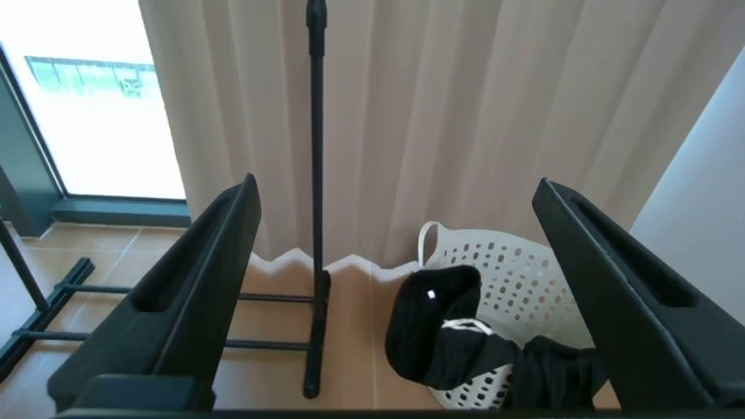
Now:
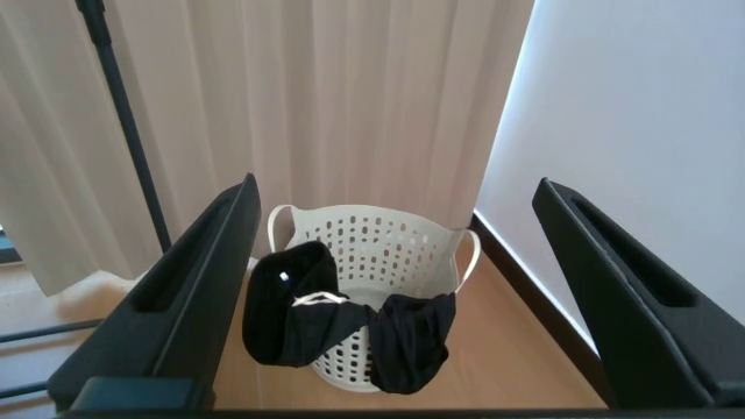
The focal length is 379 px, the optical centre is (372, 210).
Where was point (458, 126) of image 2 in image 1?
[615, 164]
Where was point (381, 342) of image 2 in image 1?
[526, 384]
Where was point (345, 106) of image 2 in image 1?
[501, 130]
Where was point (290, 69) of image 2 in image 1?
[455, 89]
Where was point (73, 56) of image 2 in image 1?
[270, 61]
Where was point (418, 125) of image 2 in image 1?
[572, 158]
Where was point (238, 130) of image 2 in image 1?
[392, 142]
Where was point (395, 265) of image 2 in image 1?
[525, 301]
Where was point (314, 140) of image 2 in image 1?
[463, 160]
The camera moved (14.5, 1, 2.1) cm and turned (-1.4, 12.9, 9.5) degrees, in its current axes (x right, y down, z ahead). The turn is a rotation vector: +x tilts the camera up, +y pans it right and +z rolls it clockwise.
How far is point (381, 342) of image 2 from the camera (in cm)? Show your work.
Same point in image 1: (526, 384)
Lens distortion: small
Without the rotation = (526, 384) rotated by (1.4, -12.9, -9.5) degrees = (456, 343)
Parallax in x = 456 - 381 = 75 px
Pixels from centre = 456 - 372 = 84 px
Depth = (focal length * move right - pixels from centre * move ahead) / parallax = (379 * 14.5 - 84 * 2.1) / 75 = (5495.5 - 176.4) / 75 = 5319.1 / 75 = 70.9 cm
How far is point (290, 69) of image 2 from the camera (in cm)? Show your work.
Same point in image 1: (455, 89)
Lens distortion: small
Without the rotation = (455, 89) rotated by (1.4, -12.9, -9.5) degrees = (348, 76)
Parallax in x = 348 - 290 = 58 px
Pixels from centre = 348 - 372 = -24 px
Depth = (focal length * move right - pixels from centre * move ahead) / parallax = (379 * 14.5 - (-24) * 2.1) / 58 = (5495.5 - (-50.4)) / 58 = 5545.9 / 58 = 95.6 cm
